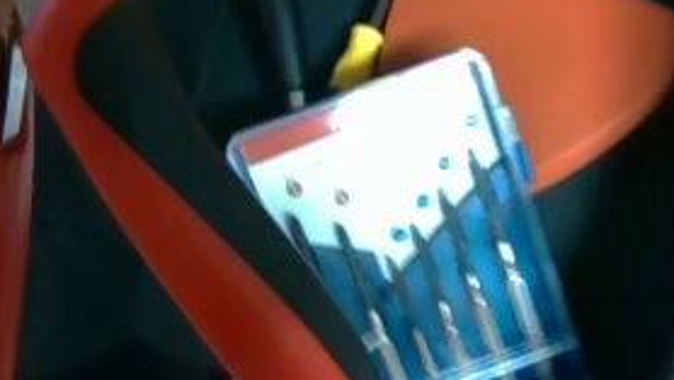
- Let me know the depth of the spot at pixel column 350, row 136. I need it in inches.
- Roughly 8.0 in from the viewpoint.
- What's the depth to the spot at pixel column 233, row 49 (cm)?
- Close to 28.0 cm.
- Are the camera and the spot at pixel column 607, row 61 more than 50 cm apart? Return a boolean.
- False
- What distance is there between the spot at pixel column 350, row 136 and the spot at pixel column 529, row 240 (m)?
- The distance is about 0.054 m.
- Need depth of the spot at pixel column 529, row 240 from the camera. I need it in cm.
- The camera is 20.3 cm from the spot at pixel column 529, row 240.
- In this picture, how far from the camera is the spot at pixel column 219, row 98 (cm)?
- I'd say 28.1 cm.
